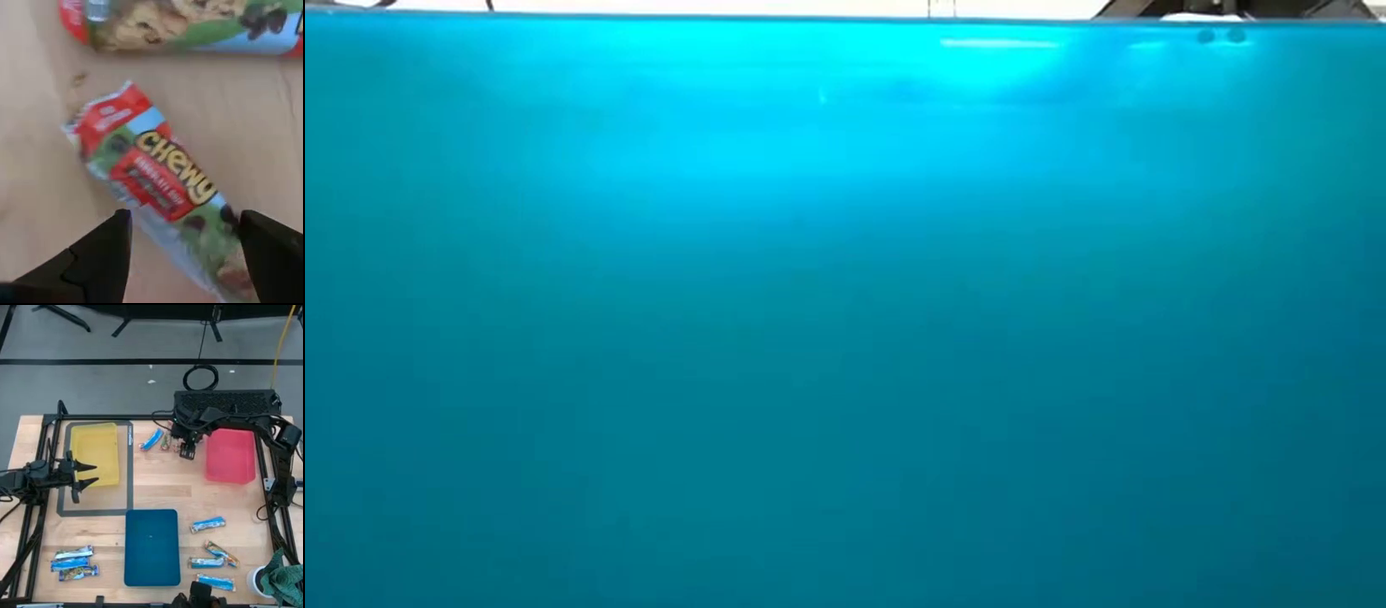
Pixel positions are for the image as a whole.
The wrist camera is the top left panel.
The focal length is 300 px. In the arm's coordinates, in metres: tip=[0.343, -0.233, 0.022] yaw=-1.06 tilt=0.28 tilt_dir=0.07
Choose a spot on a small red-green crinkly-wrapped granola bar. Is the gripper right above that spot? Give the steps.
Small red-green crinkly-wrapped granola bar: pixel (161, 187)
Spot straight below the gripper: (185, 219)
Error right in the picture ≈ -0.009 m
Error up in the picture ≈ 0.012 m
Picture right, in the arm's axes = (cos(yaw), sin(yaw)) = (cos(-1.06), sin(-1.06)) = (0.489, -0.872)
Picture up, in the arm's axes = (-sin(yaw), cos(yaw)) = (0.872, 0.489)
Move = error right * picture right + error up * picture up = -0.009 * (0.489, -0.872) + 0.012 * (0.872, 0.489) = (0.006, 0.014) m
New position = tip + move = (0.343, -0.233) + (0.006, 0.014) = (0.349, -0.219) m
Length of the move = sqrt(0.006^2 + 0.014^2) = 0.015 m
Lined up (within 0.02 m)? 0.015 < 0.02, so yes
